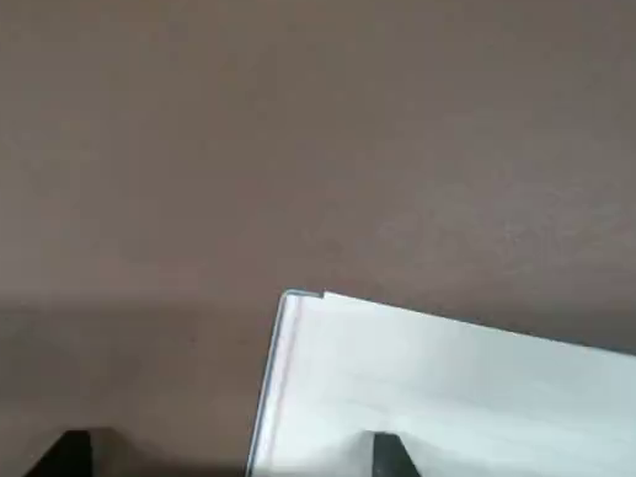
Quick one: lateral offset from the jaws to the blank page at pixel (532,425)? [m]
Right 0.089 metres
